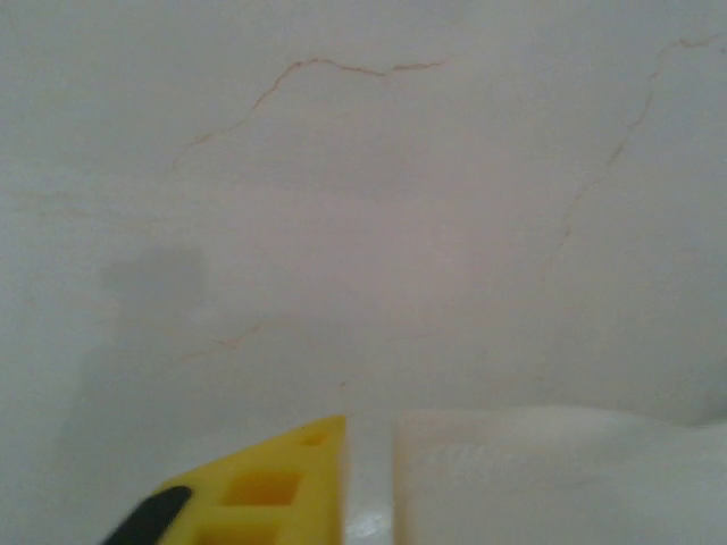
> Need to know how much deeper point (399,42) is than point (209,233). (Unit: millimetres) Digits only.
32
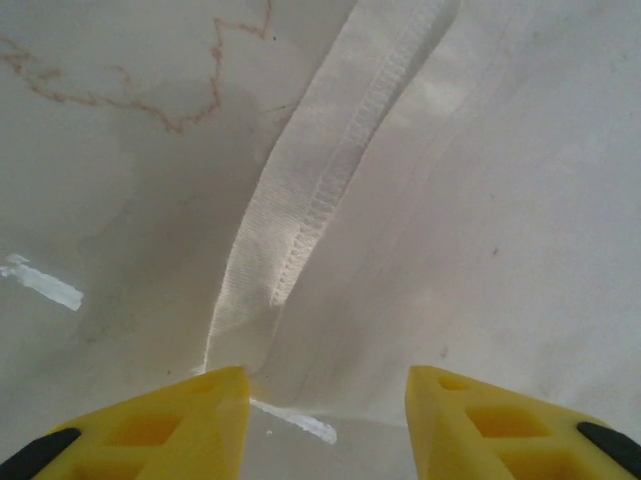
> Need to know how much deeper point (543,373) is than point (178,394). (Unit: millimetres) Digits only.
64
